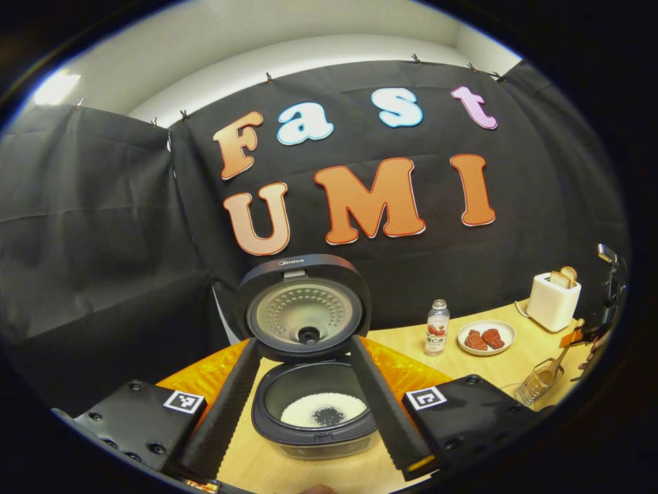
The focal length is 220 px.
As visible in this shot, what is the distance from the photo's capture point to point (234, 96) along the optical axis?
0.776 meters

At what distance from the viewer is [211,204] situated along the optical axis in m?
0.921

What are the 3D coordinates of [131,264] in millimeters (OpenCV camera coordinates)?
(-728, 74, 570)

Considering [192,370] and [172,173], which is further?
[172,173]

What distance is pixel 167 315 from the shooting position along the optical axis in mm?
672

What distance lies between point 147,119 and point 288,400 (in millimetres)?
1569

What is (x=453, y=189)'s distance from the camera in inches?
25.18

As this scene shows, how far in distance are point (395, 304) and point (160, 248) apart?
99.3cm

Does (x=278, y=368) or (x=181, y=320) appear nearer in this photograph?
(x=278, y=368)

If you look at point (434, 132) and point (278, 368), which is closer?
point (278, 368)

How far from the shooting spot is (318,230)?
0.806 meters

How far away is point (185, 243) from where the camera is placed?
87.8 centimetres

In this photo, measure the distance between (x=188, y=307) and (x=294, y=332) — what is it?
70.2 cm

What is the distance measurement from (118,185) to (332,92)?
0.983 m

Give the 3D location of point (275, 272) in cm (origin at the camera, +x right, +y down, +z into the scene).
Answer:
(-7.4, 4.0, 30.0)

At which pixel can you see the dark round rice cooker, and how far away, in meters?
(311, 405), 0.351 meters

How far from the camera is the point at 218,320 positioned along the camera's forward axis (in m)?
0.976

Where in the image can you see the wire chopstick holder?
(534, 384)

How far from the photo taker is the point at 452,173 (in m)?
0.629
